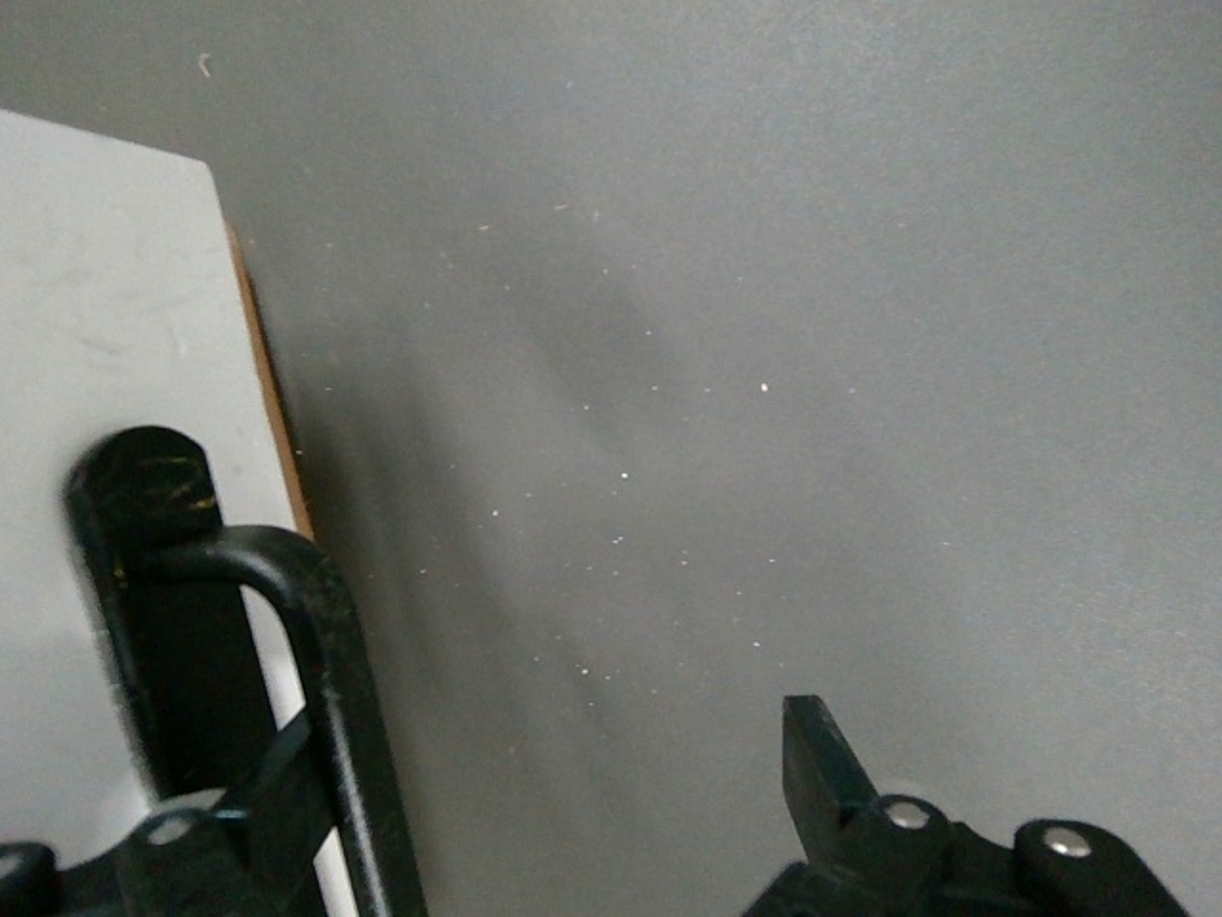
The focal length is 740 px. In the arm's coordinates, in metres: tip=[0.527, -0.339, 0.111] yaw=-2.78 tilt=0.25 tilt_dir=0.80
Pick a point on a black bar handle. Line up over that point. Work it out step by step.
Black bar handle: at (335, 669)
Going straight down, the gripper lands at: (660, 570)
Offset right in the picture ~ -0.035 m
Offset up in the picture ~ 0.030 m, after correcting for the viewing angle (in raw pixels, the point is below the landing spot)
Picture right, in the arm's axes = (cos(yaw), sin(yaw)) = (cos(-2.78), sin(-2.78)) = (-0.935, -0.354)
Picture up, in the arm's axes = (-sin(yaw), cos(yaw)) = (0.354, -0.935)
Move = offset right * picture right + offset up * picture up = -0.035 * (-0.935, -0.354) + 0.030 * (0.354, -0.935) = (0.043, -0.016) m
New position = tip + move = (0.527, -0.339) + (0.043, -0.016) = (0.570, -0.355) m
Distance to move = sqrt(0.043**2 + (-0.016)**2) = 0.046 m
Lined up before moving (within 0.02 m)? 0.046 >= 0.02, so no
